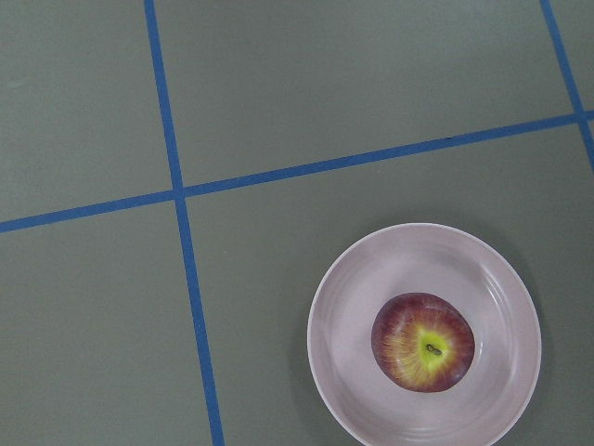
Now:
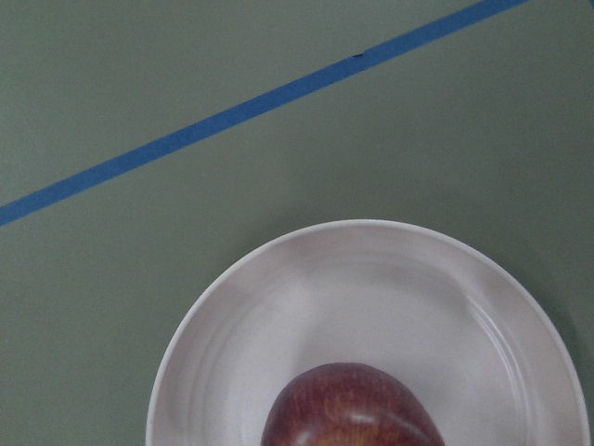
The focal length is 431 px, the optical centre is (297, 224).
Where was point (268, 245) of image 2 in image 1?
[388, 228]
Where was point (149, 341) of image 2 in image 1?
[305, 269]
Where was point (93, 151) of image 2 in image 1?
[291, 160]
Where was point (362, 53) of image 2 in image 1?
[450, 137]
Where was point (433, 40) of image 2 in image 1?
[490, 138]
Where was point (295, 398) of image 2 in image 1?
[399, 300]
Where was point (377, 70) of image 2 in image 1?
[456, 148]
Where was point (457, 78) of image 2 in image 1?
[499, 161]
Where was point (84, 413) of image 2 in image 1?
[261, 302]
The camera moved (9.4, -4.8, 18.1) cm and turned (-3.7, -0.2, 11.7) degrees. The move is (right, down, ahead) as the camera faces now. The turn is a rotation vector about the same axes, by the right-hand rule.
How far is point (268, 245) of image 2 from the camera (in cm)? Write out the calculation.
In image 1: (388, 228)
Lens distortion: small
With the camera's turn undone = (388, 228) rotated by (3.7, 0.2, -11.7) degrees = (386, 182)
Parallax in x = 386 − 268 = 118 px
Pixels from centre = 386 − 297 = 89 px
Depth = (focal length × move right − pixels from centre × move ahead) / parallax = (431 × 9.4 − 89 × 18.1) / 118 = (4051.4 − 1610.9) / 118 = 2440.5 / 118 = 20.7 cm
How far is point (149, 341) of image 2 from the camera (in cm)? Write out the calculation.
In image 1: (305, 269)
Lens distortion: small
With the camera's turn undone = (305, 269) rotated by (3.7, 0.2, -11.7) degrees = (313, 239)
Parallax in x = 313 − 149 = 164 px
Pixels from centre = 313 − 297 = 16 px
Depth = (focal length × move right − pixels from centre × move ahead) / parallax = (431 × 9.4 − 16 × 18.1) / 164 = (4051.4 − 289.6) / 164 = 3761.8 / 164 = 22.9 cm
